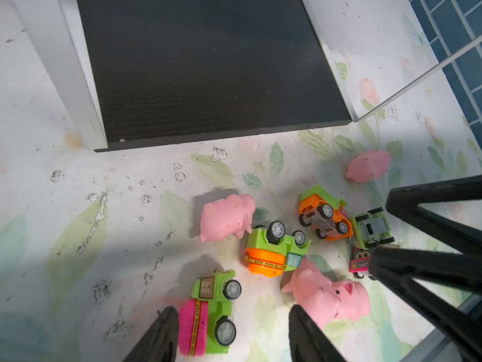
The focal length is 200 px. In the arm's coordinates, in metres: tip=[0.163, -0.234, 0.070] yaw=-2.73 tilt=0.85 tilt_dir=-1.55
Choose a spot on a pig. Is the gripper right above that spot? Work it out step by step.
Pig: at (228, 214)
Where the gripper would land: (207, 296)
Error right in the image ≈ 0.011 m
Error up in the image ≈ 0.050 m
Image right, in the arm's axes = (cos(yaw), sin(yaw)) = (cos(-2.73), sin(-2.73)) = (-0.916, -0.400)
Image up, in the arm's axes = (-sin(yaw), cos(yaw)) = (0.400, -0.916)
Move = error right · image right + error up · image up = 0.011 · (-0.916, -0.400) + 0.050 · (0.400, -0.916) = (0.010, -0.050) m
Target = tip + move = (0.163, -0.234) + (0.010, -0.050) = (0.173, -0.284) m
Distance to move = √(0.010² + (-0.050)²) = 0.051 m
Lined up (within 0.02 m)? 0.051 ≥ 0.02, so no
